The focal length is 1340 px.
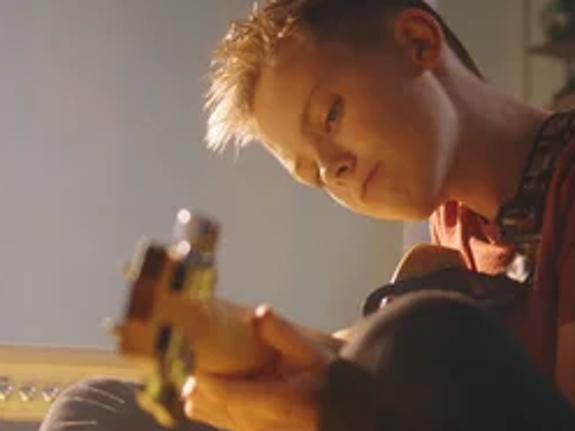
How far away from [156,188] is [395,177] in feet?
4.00

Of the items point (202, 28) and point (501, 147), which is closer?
point (501, 147)

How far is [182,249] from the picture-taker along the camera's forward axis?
0.48 m

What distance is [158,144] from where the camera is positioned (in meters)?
2.10

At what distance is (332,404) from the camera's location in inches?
21.3

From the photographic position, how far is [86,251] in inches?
79.6

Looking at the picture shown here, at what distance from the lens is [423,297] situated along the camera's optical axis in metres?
0.54

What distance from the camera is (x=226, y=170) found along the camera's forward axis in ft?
7.02

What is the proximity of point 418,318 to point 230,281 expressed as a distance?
1634 millimetres

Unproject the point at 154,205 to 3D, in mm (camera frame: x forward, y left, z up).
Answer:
(2083, 203, 16)

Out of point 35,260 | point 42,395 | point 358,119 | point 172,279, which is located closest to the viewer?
point 172,279

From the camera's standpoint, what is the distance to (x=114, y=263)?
6.71 feet

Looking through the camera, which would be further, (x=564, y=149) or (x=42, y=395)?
(x=42, y=395)

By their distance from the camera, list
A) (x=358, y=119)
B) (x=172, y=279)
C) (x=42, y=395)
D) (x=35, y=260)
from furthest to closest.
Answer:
(x=35, y=260) → (x=42, y=395) → (x=358, y=119) → (x=172, y=279)

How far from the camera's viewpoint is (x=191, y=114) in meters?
2.13

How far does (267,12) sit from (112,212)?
1.12m

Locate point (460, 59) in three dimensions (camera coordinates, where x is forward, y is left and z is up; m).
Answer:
(0.99, -0.13, 0.12)

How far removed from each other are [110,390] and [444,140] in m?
0.28

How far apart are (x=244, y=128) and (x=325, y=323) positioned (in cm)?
122

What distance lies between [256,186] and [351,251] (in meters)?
0.20

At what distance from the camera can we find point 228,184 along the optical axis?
214 cm

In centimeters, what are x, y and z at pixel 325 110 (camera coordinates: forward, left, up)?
(89, -3, 7)

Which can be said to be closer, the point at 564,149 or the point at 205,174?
the point at 564,149
